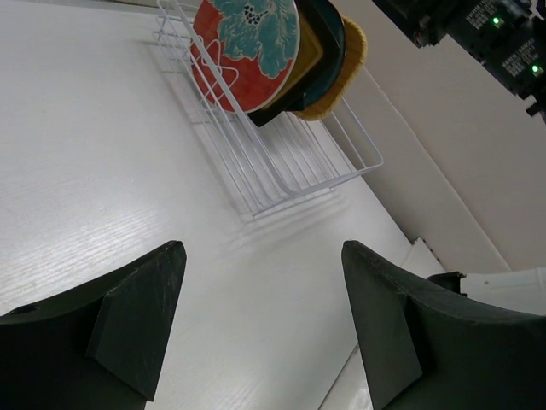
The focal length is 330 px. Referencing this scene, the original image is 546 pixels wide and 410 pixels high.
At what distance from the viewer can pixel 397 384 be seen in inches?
3.38

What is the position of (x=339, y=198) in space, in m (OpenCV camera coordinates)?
(0.135, -0.024, 0.709)

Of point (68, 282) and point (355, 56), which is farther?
point (355, 56)

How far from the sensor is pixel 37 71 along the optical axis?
42.4 centimetres

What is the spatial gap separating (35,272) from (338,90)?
55.0cm

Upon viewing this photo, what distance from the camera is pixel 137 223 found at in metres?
0.41

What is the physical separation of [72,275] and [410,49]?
736 mm

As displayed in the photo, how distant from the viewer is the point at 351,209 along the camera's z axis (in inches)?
28.33

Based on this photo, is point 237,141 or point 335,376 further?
point 237,141

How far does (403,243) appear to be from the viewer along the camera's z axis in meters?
0.79

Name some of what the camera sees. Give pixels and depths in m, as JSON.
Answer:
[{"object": "floral plate", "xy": [248, 43], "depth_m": 0.518}]

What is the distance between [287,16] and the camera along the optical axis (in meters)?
0.48

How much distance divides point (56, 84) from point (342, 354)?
55.3 centimetres

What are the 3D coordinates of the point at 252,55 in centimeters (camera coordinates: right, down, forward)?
(-3.6, -24.1, 51.7)

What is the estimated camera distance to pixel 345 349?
51.7cm

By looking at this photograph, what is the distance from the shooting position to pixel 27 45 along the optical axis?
43.3cm

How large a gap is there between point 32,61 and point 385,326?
52.9 cm

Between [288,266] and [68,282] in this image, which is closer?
[68,282]
